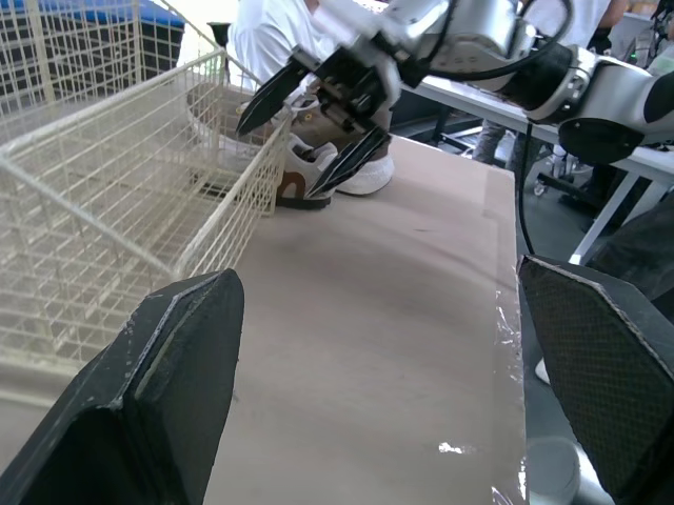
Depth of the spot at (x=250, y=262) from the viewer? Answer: 35.0 centimetres
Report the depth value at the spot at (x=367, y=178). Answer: 49.9 centimetres
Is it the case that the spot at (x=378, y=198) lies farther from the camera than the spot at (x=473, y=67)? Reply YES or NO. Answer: YES
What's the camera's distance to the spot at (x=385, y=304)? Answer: 34.4 centimetres
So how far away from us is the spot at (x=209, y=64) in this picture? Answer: 35.1 centimetres
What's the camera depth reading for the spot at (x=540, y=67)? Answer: 33.4 centimetres
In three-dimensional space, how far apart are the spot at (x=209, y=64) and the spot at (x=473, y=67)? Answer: 21.9 centimetres
